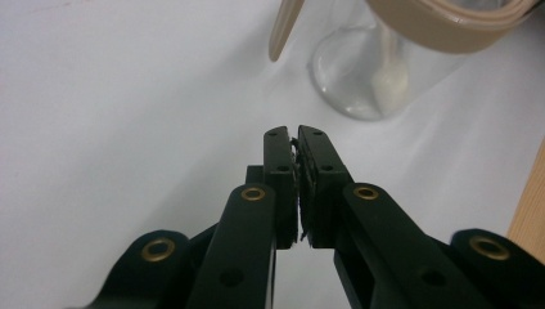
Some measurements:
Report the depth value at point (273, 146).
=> 10.0 centimeters
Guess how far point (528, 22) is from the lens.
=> 25.3 centimeters
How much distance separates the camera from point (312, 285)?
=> 15.7 centimeters
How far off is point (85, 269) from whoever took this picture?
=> 14.1 centimeters
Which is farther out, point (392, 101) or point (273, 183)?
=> Point (392, 101)
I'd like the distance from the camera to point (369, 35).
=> 21.8 centimeters
